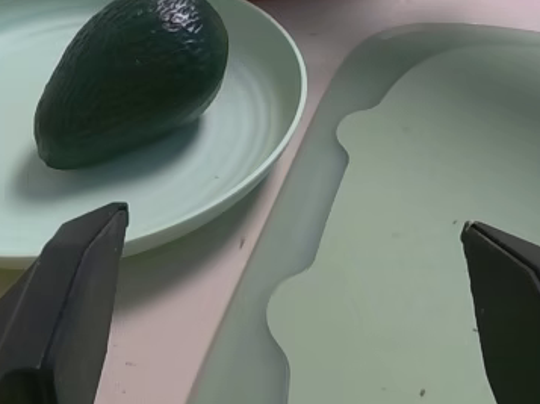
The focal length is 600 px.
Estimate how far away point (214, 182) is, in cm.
24.6
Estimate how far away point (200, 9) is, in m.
0.237
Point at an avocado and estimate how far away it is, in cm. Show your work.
Location: (141, 70)
Edge pixels: (35, 116), (223, 26)
Apparent span = √((223 − 35)² + (116 − 26)²) = 208 px
Physical span ≈ 8.3 cm
Distance = focal length × physical span ÷ apparent span = 600 × 8.3 ÷ 208 = 23.9 cm
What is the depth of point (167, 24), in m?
0.228
